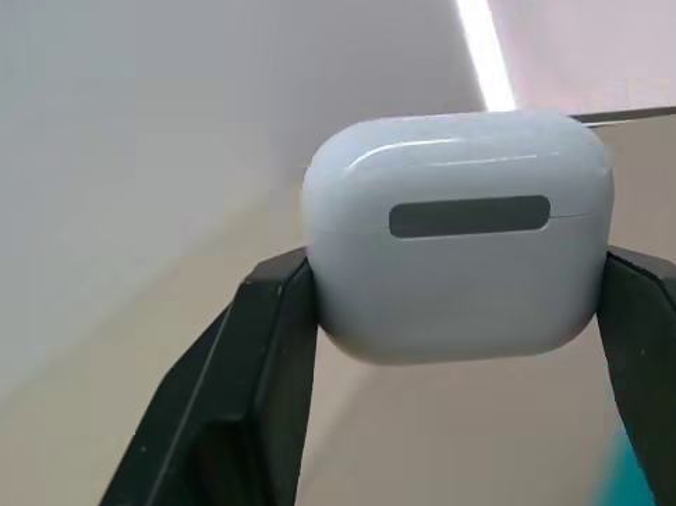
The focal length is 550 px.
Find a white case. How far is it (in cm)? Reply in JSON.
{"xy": [425, 275], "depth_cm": 8.6}
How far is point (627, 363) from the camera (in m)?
0.082
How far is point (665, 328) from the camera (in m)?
0.071
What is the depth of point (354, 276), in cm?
8.6
